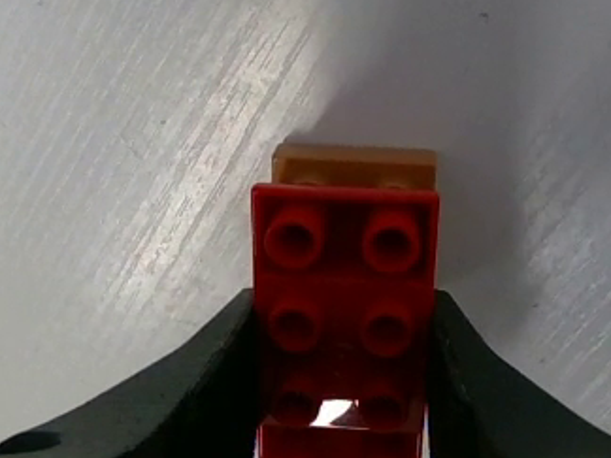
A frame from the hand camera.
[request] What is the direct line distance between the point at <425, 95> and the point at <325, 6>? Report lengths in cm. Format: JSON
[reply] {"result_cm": 2.5}
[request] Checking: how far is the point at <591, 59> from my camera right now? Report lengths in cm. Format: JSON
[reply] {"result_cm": 13.2}
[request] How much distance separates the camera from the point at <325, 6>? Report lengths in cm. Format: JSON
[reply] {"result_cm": 13.7}
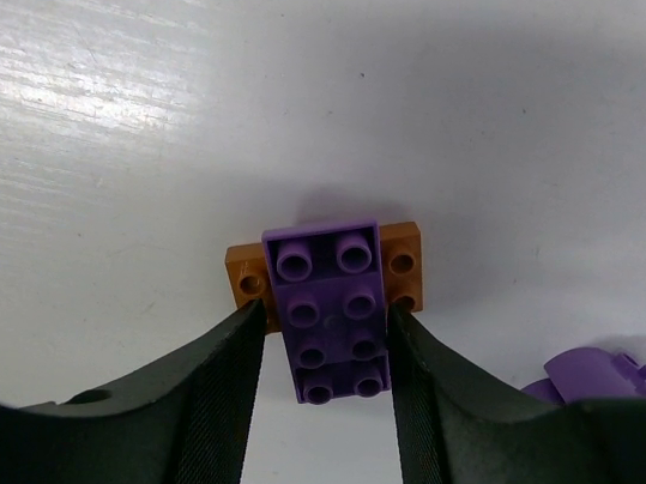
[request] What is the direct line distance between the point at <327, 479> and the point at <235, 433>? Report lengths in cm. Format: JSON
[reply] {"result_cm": 12.2}
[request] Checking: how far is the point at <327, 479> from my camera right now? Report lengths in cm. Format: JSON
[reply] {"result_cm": 21.4}
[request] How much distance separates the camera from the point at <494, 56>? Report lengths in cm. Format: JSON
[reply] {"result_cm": 13.2}
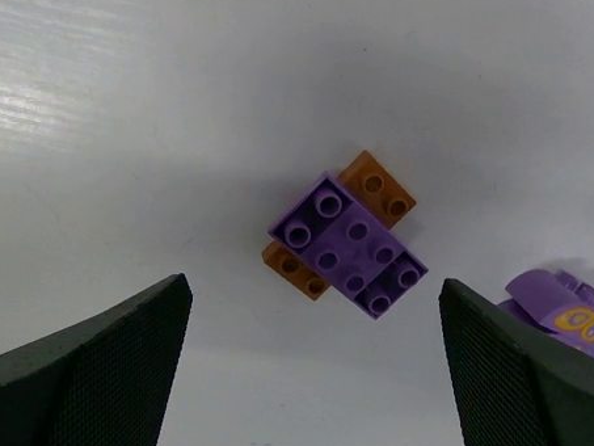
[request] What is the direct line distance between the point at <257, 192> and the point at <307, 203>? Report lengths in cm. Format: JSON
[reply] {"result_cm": 3.0}
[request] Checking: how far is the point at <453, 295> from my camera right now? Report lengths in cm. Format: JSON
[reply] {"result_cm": 13.3}
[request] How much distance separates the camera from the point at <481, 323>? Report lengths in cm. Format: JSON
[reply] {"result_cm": 10.8}
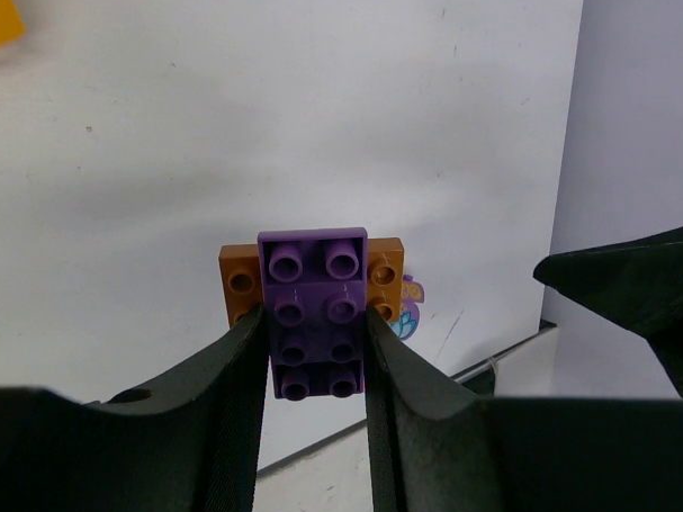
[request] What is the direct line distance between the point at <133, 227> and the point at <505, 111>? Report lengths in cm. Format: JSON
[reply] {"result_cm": 42.4}
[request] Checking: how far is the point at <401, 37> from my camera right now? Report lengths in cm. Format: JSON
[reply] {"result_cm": 38.6}
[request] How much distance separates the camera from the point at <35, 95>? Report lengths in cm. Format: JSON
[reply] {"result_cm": 22.8}
